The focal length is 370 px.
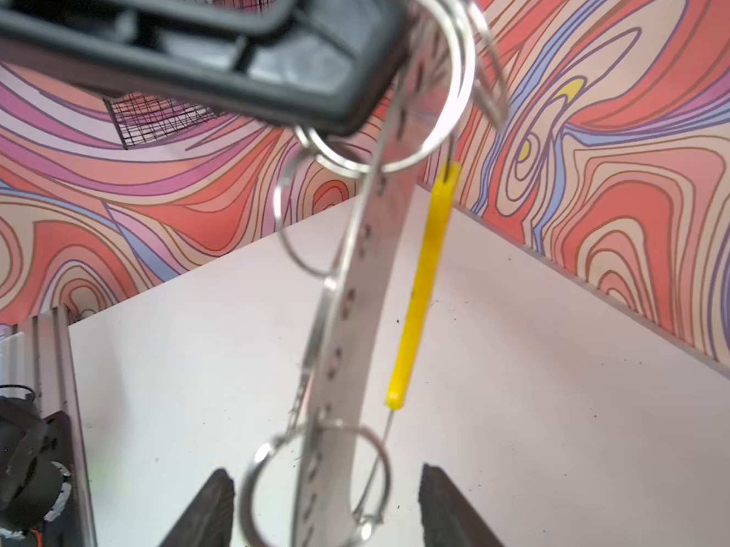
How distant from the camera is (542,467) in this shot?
0.424 meters

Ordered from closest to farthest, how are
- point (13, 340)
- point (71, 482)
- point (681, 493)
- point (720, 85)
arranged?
point (71, 482) → point (681, 493) → point (720, 85) → point (13, 340)

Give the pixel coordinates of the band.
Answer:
(363, 322)

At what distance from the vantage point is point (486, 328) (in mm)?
557

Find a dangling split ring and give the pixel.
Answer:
[311,497]

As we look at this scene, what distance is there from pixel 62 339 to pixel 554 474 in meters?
0.682

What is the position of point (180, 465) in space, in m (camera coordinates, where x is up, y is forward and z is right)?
(-0.209, 0.402, -0.216)

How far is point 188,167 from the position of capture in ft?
1.940

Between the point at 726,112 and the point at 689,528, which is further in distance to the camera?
the point at 726,112

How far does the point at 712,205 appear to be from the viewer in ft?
1.638

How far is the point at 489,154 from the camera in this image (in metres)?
0.712

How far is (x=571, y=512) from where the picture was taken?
0.394m

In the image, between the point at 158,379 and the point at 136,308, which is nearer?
the point at 158,379

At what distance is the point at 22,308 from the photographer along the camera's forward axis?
52.4cm

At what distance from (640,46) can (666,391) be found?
1.296 feet

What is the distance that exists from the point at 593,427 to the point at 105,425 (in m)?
0.593

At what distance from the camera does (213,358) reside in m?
0.503

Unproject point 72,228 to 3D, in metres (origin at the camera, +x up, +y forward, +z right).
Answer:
(0.065, 0.519, -0.453)

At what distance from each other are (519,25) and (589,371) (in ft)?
1.576
